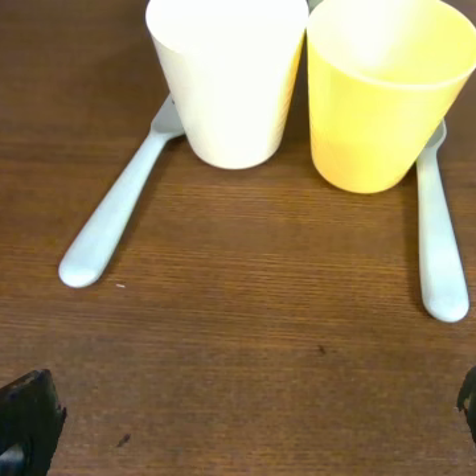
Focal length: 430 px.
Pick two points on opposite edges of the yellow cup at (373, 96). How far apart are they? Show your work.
Real span ≈ 6.5 cm
Edges: (310, 96), (456, 96)
Apparent span = 456 - 310 = 146 px
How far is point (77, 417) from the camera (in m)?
0.181
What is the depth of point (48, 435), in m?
0.090
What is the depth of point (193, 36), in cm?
21.5
